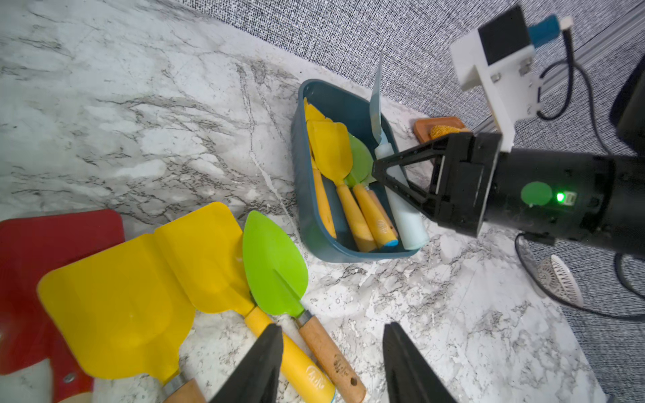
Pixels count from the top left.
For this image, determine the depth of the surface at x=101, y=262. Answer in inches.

6.2 in.

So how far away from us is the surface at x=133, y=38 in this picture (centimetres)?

26.1 cm.

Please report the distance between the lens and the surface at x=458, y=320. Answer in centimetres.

35.2 cm.

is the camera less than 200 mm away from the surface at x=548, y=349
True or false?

False.

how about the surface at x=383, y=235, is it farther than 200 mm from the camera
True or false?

True.

